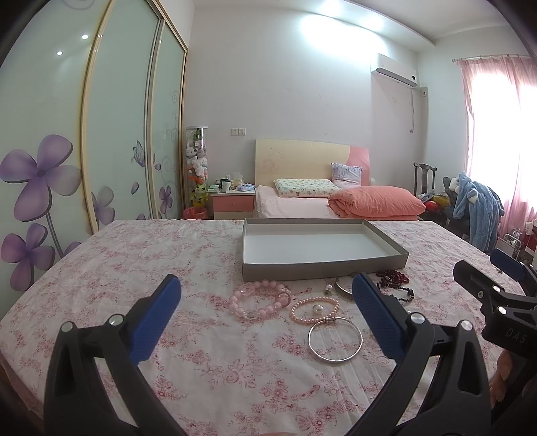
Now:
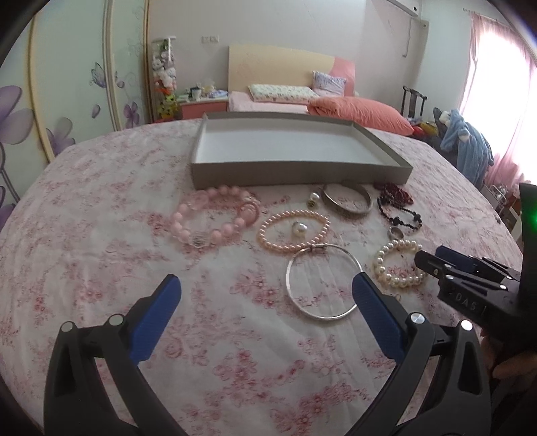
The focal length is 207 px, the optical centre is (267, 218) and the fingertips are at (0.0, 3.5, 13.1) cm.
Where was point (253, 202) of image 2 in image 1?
[287, 291]
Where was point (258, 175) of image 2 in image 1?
[289, 273]
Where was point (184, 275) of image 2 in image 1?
[240, 336]
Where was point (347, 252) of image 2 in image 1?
[351, 322]
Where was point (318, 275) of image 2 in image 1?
[330, 336]
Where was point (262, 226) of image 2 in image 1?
[293, 307]
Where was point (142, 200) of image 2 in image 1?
[202, 284]
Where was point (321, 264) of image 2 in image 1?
[332, 330]
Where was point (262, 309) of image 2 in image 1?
[292, 356]
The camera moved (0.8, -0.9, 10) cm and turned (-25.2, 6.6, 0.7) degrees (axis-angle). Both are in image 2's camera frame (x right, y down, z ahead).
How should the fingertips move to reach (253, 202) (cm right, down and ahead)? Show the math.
Same point in image 1: (287, 291)
Lens distortion: small
Without the rotation = (287, 291) rotated by (25.2, -6.6, -0.7) degrees = (263, 197)
Parallax in x = 263 − 253 = 10 px
Pixels from centre = 263 − 267 = -4 px
Depth = (focal length × move right − pixels from centre × move ahead) / parallax = (207 × 0.8 − (-4) × 10) / 10 = (165.6 − (-40)) / 10 = 205.6 / 10 = 20.6 cm
Right of the camera = (x − centre x) × depth / focal length = (253 − 267) × 20.6 / 207 = -1.4 cm
Down from the camera = (y − centre y) × depth / focal length = (202 − 218) × 20.6 / 207 = -1.6 cm
Offset = (right, down, depth) − fingertips = (-1.4, -1.6, 20.6) − (0.0, 3.5, 13.1) = (-1.4, -5.1, 7.5) cm
Would the fingertips close on that exact spot? no
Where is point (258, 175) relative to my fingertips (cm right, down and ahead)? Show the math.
Same point in image 1: (289, 273)
Lens distortion: small
Without the rotation = (289, 273) rotated by (25.2, -6.6, -0.7) degrees = (265, 180)
Parallax in x = 265 − 258 = 7 px, too small to triangulate
Depth ≈ 23.0 cm
Right of the camera = (x − centre x) × depth / focal length = (258 − 267) × 23.0 / 207 = -1.0 cm
Down from the camera = (y − centre y) × depth / focal length = (175 − 218) × 23.0 / 207 = -4.8 cm
Offset = (right, down, depth) − fingertips = (-1.0, -4.8, 23.0) − (0.0, 3.5, 13.1) = (-1.0, -8.3, 9.9) cm
Would the fingertips close on that exact spot? no
